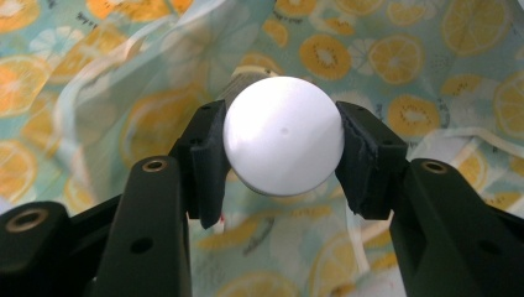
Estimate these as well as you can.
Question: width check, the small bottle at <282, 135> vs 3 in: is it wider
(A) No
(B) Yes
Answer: (A) No

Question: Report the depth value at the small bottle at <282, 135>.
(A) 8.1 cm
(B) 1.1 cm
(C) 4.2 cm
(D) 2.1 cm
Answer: (A) 8.1 cm

